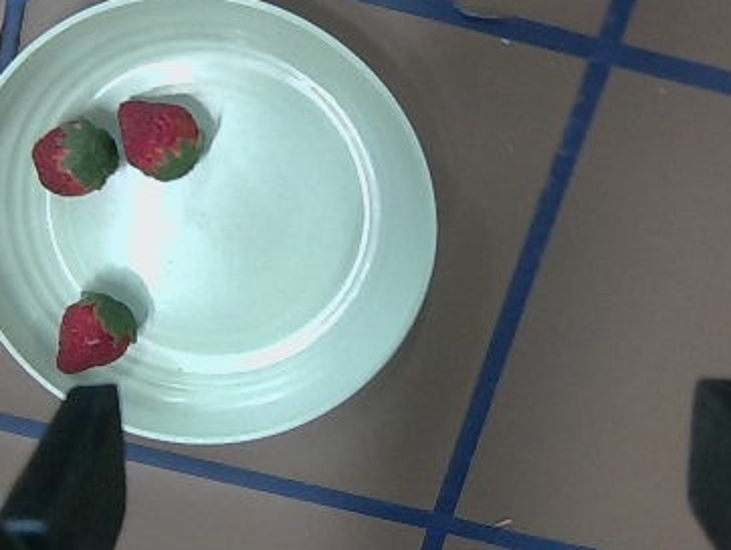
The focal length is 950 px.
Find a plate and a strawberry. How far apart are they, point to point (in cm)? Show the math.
Plate: pixel (273, 269), depth ≈ 41.6 cm
Strawberry: pixel (156, 130), depth ≈ 37.6 cm
Gap in the image plane ≈ 7.4 cm
Depth gap = 41.6 - 37.6 = 4.0 cm
Total distance = √(gap in the image plane² + depth gap²) = √(7.4² + 4.0²) = 8.4 cm
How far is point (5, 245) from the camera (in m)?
0.41
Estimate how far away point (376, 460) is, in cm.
44.8
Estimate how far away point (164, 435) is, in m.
0.42
